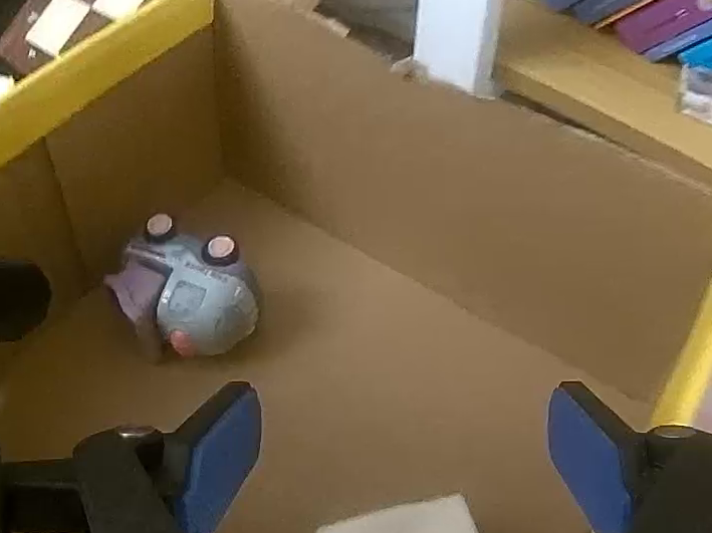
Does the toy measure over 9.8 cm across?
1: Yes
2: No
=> 2
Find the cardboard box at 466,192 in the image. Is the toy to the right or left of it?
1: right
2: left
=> 2
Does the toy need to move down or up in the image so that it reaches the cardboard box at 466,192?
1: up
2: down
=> 1
